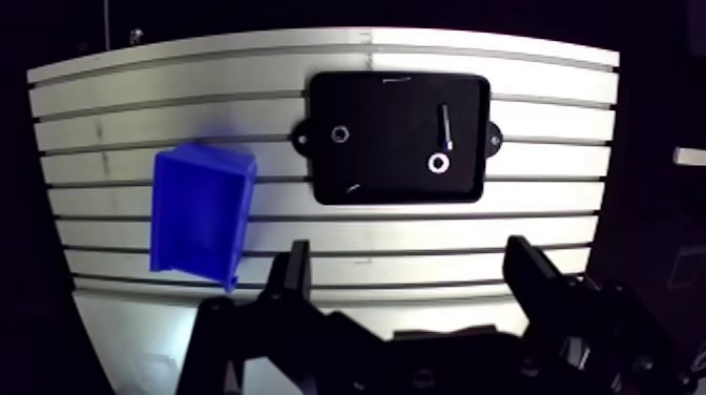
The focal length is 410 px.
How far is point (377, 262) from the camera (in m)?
0.512
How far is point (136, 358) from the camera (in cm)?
57.9
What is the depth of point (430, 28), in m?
0.408
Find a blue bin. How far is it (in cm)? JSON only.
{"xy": [200, 215], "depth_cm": 49.1}
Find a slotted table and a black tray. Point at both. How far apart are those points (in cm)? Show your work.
Slotted table: at (546, 126), depth ≈ 44.1 cm
Black tray: at (390, 158), depth ≈ 45.5 cm
Gap across the image ≈ 20.1 cm
Depth gap = 45.5 − 44.1 = 1.4 cm
Distance = √(gap across the image² + depth gap²) = √(20.1² + 1.4²) = 20.1 cm
